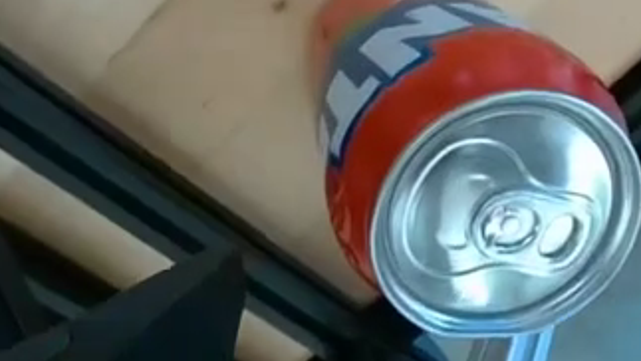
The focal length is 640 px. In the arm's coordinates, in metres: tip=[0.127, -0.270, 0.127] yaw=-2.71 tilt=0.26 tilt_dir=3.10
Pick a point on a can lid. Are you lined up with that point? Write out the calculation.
Can lid: pixel (509, 207)
Going straight down, the gripper lands at: (435, 225)
Offset right in the picture ~ 0.014 m
Offset up in the picture ~ 0.004 m
Picture right, in the arm's axes = (cos(yaw), sin(yaw)) = (cos(-2.71), sin(-2.71)) = (-0.908, -0.418)
Picture up, in the arm's axes = (-sin(yaw), cos(yaw)) = (0.418, -0.908)
Move = offset right * picture right + offset up * picture up = 0.014 * (-0.908, -0.418) + 0.004 * (0.418, -0.908) = (-0.011, -0.009) m
Target = tip + move = (0.127, -0.270) + (-0.011, -0.009) = (0.116, -0.279) m
Length of the move = sqrt((-0.011)**2 + (-0.009)**2) = 0.014 m
Lined up (within 0.02 m)? 0.014 < 0.02, so yes
